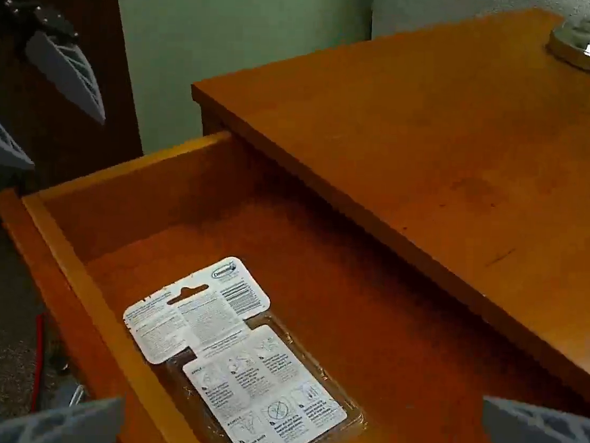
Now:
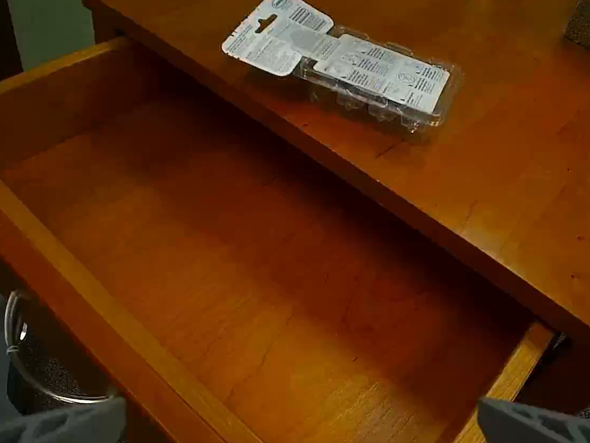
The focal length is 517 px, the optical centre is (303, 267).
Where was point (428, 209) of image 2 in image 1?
[544, 334]
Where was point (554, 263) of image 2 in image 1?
out of view
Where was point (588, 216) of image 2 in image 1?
out of view
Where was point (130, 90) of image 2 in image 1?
[232, 184]
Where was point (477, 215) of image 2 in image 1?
out of view
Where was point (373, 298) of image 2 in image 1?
[474, 428]
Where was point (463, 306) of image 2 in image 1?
out of view
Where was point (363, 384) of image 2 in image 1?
out of view
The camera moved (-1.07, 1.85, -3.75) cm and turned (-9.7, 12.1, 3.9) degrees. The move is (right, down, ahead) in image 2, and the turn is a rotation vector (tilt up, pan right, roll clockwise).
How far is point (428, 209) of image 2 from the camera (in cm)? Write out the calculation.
Same point in image 1: (544, 334)
Lens distortion: too large to triangulate
Depth by eye ≈ 34.0 cm
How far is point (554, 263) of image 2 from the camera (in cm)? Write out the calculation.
Same point in image 1: out of view, so can't triangulate
Depth by eye ≈ 32.7 cm
